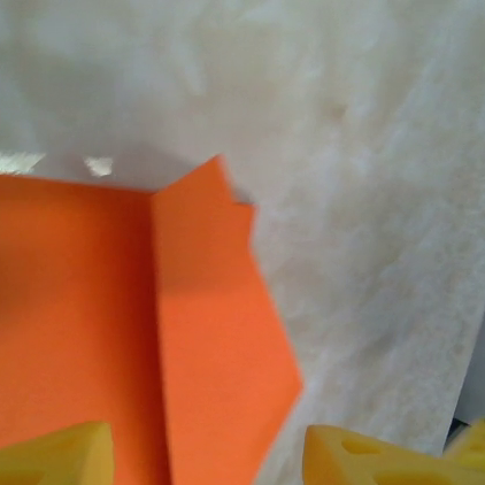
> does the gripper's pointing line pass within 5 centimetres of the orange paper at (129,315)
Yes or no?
yes
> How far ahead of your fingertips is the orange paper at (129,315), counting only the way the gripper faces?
around 5.1 centimetres
